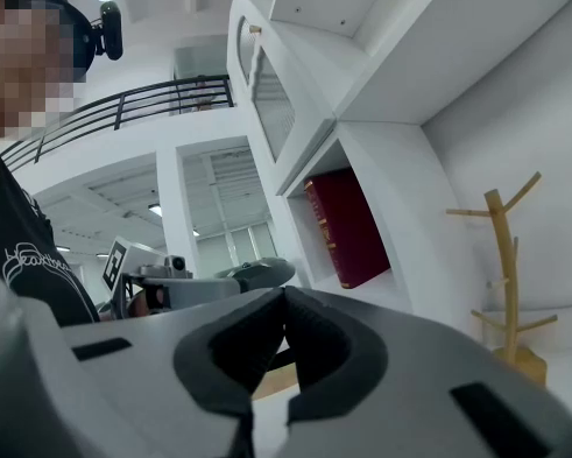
Question: Can you see a book? Return a boolean.
Answer: True

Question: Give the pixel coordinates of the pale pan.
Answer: No pale pan in view, so I can't say.

